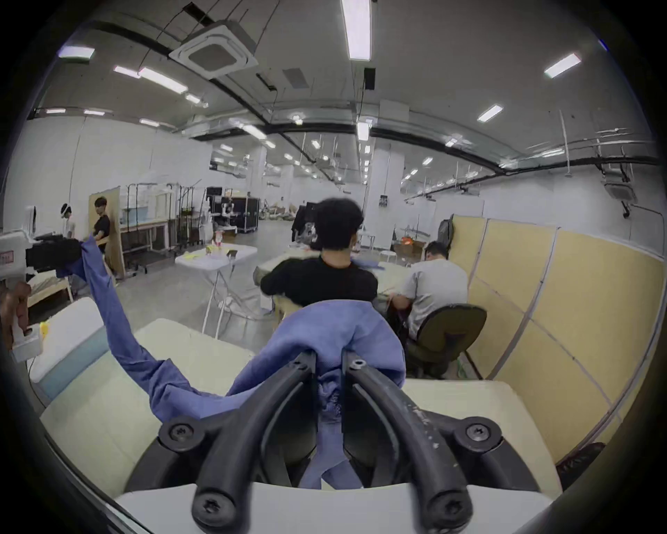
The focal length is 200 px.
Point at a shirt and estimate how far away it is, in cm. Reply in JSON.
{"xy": [309, 281], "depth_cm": 81.5}
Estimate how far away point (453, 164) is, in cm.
580.0
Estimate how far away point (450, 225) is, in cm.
240.8
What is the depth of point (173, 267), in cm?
270.2
